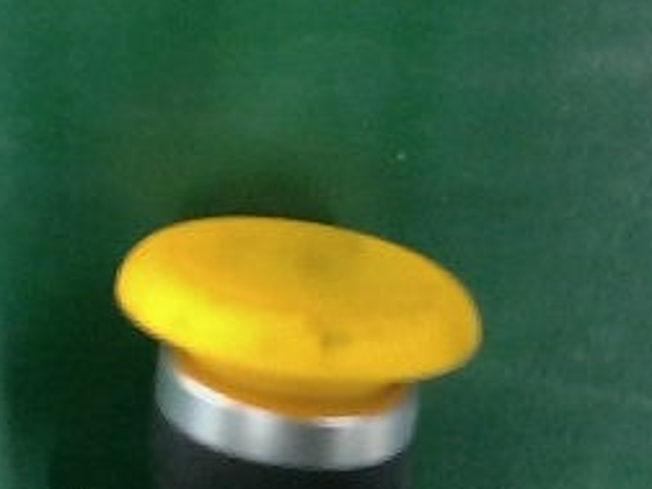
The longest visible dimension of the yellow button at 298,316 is 4 cm.
